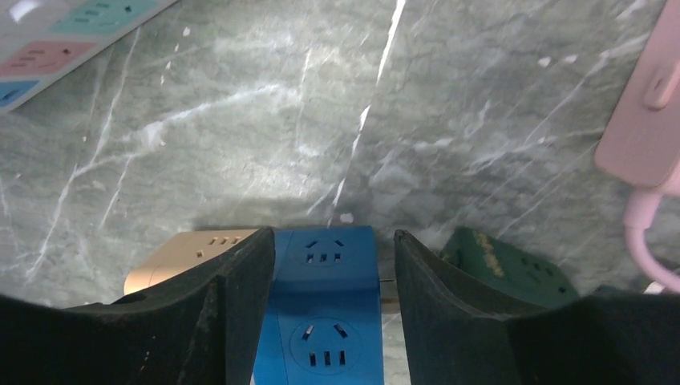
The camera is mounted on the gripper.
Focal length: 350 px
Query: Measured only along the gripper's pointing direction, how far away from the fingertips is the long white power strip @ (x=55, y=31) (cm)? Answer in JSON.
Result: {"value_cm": 6.2}
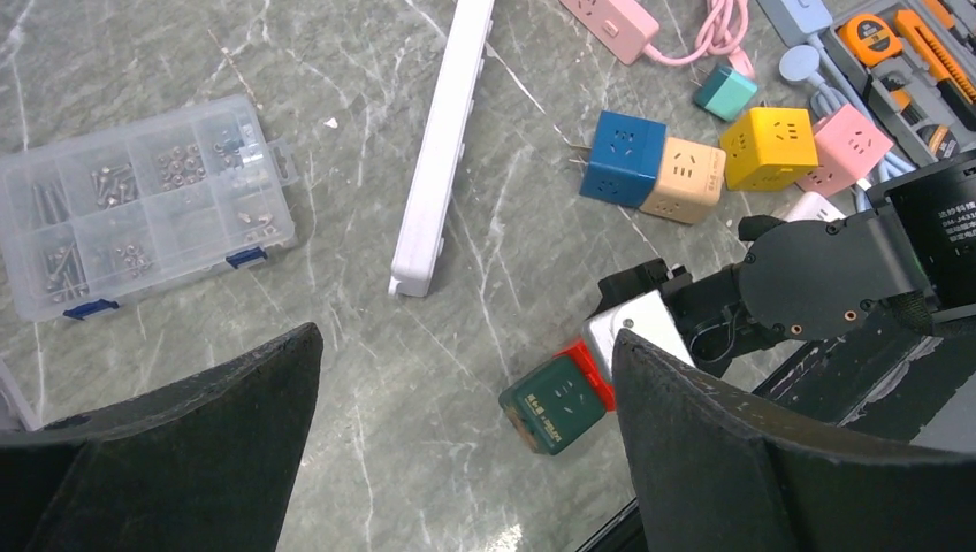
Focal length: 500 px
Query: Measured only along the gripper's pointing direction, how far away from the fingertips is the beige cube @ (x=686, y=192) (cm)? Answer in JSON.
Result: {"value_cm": 25.1}
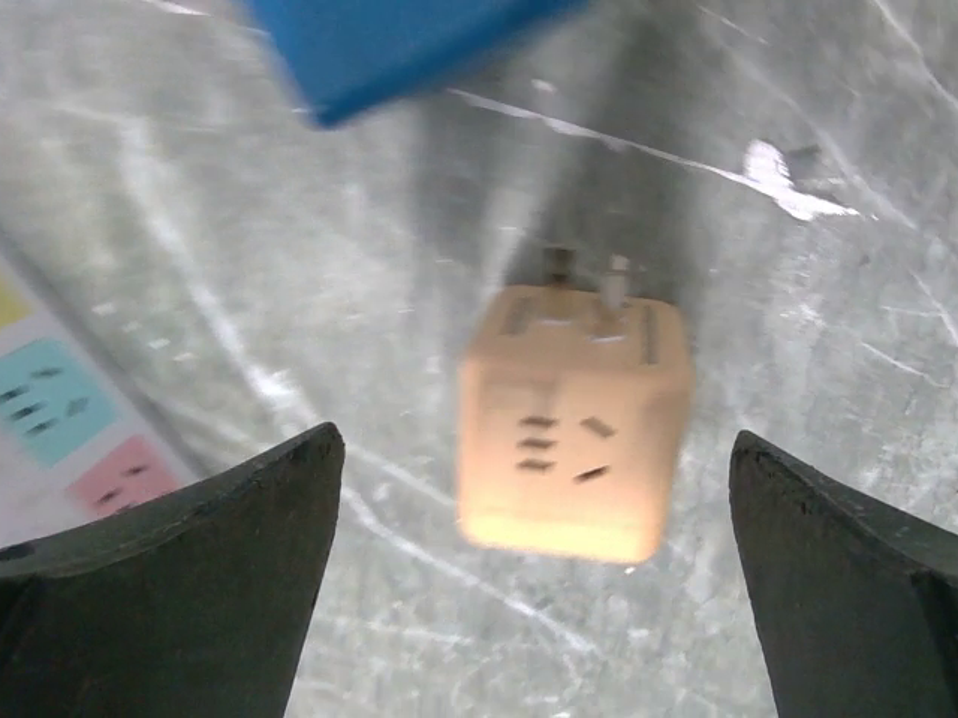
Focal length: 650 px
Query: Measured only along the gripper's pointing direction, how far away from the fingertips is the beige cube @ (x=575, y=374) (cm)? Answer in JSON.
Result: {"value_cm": 1.3}
